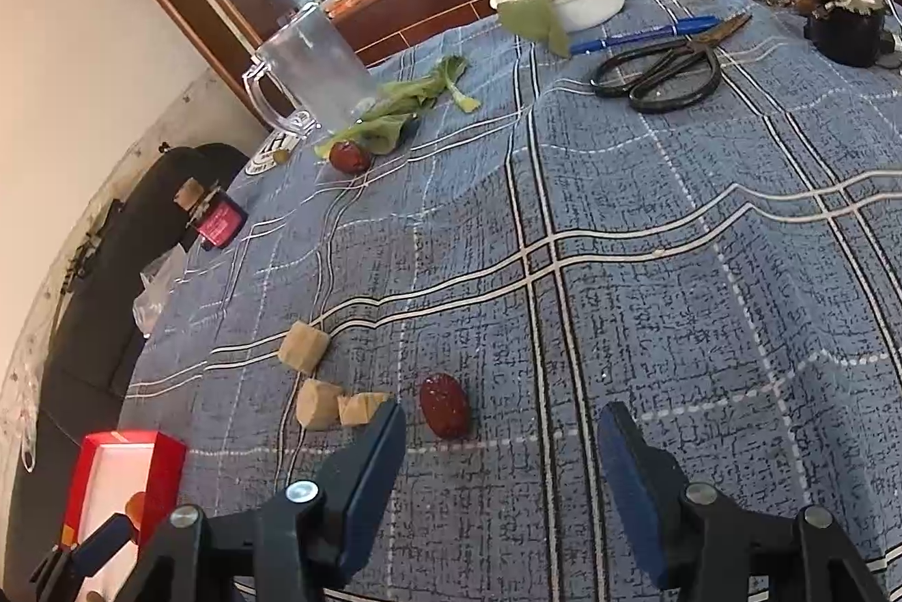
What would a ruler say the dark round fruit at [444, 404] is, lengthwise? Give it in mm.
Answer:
28 mm or so.
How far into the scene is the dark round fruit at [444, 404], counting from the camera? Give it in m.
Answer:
Around 0.162 m.
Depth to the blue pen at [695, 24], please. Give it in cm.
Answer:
Approximately 25.7 cm.
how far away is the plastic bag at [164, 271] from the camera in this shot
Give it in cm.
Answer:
Around 70.8 cm.
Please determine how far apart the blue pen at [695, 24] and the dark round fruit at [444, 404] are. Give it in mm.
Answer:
~337 mm
